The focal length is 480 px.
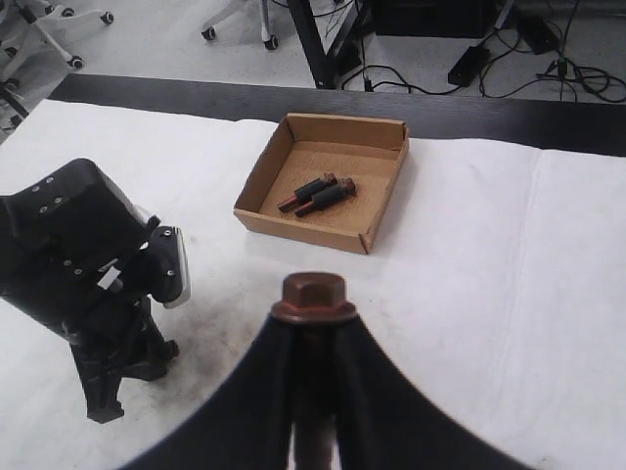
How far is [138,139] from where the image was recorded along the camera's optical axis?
0.711 meters

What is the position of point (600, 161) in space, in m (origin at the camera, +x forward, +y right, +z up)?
(0.485, 0.287, 0.051)

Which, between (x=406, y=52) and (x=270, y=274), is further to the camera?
(x=406, y=52)

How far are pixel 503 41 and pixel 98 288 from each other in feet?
5.435

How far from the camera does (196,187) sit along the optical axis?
0.618 meters

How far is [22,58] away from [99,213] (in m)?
2.588

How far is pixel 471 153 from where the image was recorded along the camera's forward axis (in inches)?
20.94

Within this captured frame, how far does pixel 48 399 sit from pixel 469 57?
61.16 inches

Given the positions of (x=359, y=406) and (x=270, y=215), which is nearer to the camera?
(x=359, y=406)

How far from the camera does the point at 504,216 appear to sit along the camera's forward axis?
47.8 centimetres

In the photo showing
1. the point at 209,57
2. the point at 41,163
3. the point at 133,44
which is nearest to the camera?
the point at 41,163

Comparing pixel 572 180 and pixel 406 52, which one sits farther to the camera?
pixel 406 52

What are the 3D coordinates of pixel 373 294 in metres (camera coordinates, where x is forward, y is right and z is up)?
(0.467, 0.058, -0.079)

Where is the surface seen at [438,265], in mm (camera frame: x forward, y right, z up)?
(467, 122, -52)

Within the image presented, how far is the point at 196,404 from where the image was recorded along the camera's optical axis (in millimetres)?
451

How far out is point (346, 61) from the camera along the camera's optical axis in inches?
70.95

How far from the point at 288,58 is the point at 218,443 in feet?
6.465

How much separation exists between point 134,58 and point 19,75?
0.681m

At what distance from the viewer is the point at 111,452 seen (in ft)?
1.463

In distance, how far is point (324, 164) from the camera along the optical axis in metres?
0.580

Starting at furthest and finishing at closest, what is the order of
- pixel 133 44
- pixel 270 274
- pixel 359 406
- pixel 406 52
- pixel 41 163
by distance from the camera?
pixel 133 44 → pixel 406 52 → pixel 41 163 → pixel 270 274 → pixel 359 406

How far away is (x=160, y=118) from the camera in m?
0.725

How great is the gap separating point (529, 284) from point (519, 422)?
0.119 meters
